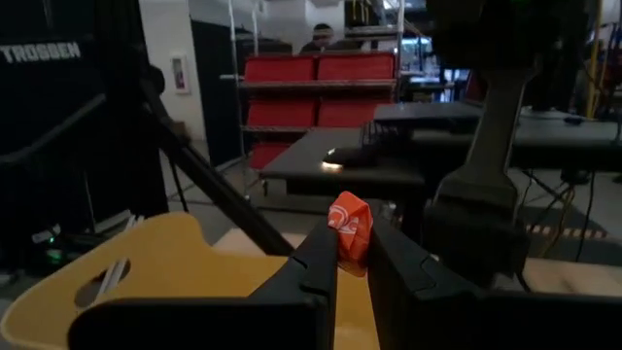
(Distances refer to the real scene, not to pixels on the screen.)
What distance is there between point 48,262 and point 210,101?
2970mm

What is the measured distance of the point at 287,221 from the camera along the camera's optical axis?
2.235m

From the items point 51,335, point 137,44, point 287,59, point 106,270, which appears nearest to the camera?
point 51,335

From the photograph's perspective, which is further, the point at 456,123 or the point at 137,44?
the point at 456,123

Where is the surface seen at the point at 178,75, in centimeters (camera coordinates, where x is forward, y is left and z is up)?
(368.4, 159.6, 118.6)

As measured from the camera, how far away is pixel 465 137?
0.580 metres

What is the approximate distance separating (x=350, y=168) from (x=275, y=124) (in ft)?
5.404

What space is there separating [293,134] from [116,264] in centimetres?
199.8

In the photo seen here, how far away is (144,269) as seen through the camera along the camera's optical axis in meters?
0.314

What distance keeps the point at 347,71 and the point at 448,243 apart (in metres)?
1.960

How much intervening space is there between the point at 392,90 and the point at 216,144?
2.004 meters

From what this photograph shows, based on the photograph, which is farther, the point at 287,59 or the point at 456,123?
the point at 287,59

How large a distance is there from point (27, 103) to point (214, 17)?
3400 mm

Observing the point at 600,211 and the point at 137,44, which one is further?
the point at 600,211

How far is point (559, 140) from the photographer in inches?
22.07

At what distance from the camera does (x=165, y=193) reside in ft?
1.216

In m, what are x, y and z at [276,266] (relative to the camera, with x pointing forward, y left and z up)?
(0.335, 0.040, -0.097)

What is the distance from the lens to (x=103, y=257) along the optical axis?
27.8cm

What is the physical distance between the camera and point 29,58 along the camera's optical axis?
0.425m

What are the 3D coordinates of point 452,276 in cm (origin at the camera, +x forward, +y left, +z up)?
(6.4, -2.8, -2.1)

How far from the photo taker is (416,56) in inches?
138.03

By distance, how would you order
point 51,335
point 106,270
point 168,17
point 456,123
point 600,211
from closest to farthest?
1. point 51,335
2. point 106,270
3. point 456,123
4. point 600,211
5. point 168,17

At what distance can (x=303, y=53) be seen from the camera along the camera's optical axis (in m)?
2.129
